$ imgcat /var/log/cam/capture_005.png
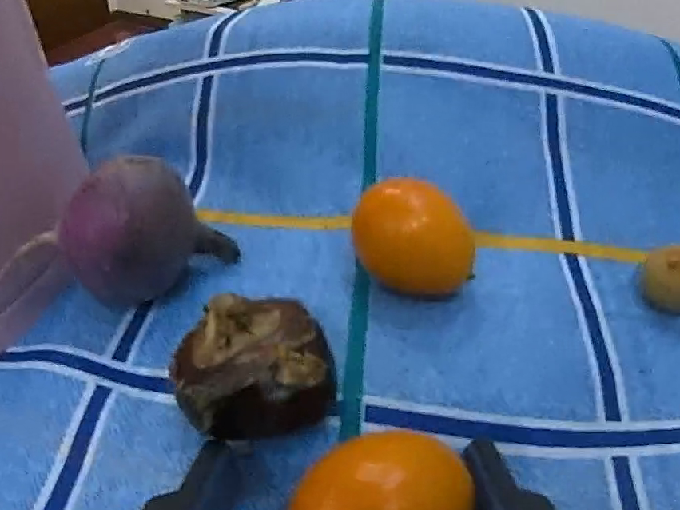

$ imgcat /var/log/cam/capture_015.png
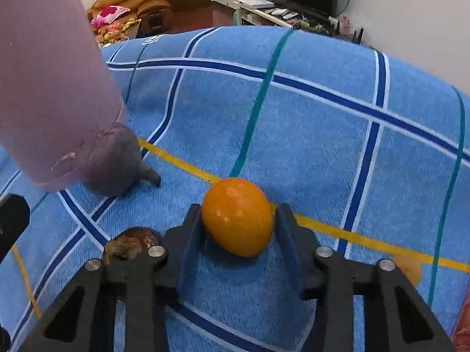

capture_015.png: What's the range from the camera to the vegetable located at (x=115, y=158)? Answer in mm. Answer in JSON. {"value_mm": 117}
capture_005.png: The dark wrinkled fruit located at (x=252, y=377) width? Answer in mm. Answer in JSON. {"value_mm": 41}
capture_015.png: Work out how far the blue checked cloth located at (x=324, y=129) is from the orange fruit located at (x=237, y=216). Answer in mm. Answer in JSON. {"value_mm": 78}
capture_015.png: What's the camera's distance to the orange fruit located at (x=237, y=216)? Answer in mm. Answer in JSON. {"value_mm": 97}
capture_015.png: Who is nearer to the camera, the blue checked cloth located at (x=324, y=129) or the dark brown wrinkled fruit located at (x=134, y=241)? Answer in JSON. {"value": "dark brown wrinkled fruit"}
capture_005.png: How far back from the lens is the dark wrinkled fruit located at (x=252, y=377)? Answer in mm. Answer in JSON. {"value_mm": 112}
